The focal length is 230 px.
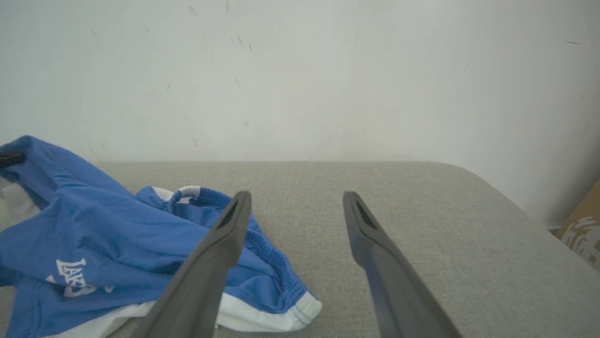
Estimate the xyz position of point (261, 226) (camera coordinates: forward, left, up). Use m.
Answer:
(0.273, 0.042, -0.068)

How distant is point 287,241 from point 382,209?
139mm

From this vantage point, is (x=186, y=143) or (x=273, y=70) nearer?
(x=273, y=70)

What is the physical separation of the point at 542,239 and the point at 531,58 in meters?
0.391

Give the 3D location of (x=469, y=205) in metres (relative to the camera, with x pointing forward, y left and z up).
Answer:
(0.330, -0.251, -0.054)

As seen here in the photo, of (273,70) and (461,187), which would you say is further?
(273,70)

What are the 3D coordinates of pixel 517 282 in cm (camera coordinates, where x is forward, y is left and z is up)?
(21.7, -21.8, -11.3)

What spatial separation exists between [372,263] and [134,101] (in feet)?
1.950

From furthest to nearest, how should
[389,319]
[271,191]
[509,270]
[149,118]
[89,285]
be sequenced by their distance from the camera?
[149,118] → [271,191] → [509,270] → [89,285] → [389,319]

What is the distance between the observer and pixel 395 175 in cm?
39.9

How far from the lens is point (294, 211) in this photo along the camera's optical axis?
298 millimetres

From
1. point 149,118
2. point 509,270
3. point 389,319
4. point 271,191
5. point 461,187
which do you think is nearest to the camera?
point 389,319

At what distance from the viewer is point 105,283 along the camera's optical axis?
0.176 meters

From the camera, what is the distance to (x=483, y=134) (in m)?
0.531

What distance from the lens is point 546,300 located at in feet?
0.656

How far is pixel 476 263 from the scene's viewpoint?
237 millimetres

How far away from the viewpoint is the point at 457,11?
40.3cm

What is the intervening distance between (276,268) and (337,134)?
39.9cm

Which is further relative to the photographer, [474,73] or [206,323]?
[474,73]

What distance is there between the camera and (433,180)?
39.5 centimetres

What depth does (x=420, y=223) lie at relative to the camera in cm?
28.7

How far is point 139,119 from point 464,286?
639 millimetres

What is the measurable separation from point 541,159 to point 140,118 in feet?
3.237
